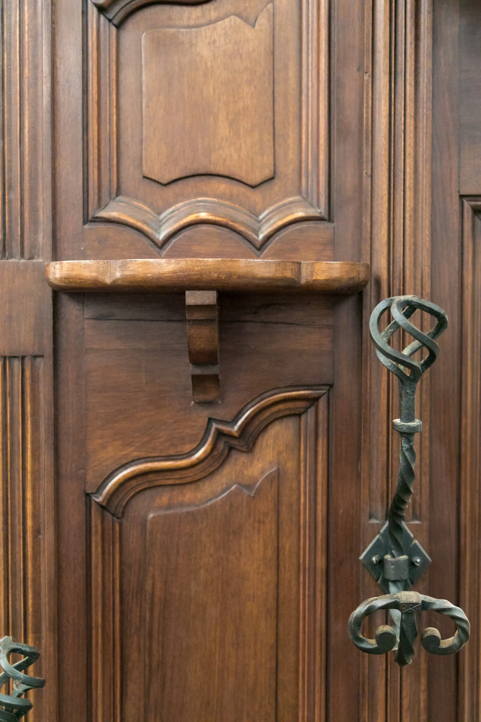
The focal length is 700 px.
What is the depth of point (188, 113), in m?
0.597
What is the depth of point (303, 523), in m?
0.616
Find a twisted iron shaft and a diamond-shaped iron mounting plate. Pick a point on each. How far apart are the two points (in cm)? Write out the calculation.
Twisted iron shaft: pixel (401, 493), depth ≈ 54.9 cm
Diamond-shaped iron mounting plate: pixel (384, 549), depth ≈ 60.9 cm
Difference across the image ≈ 6.0 cm
Depth difference = 60.9 − 54.9 = 6.0 cm
Distance = √(difference across the image² + depth difference²) = √(6.0² + 6.0²) = 8.5 cm
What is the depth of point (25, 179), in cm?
59.2
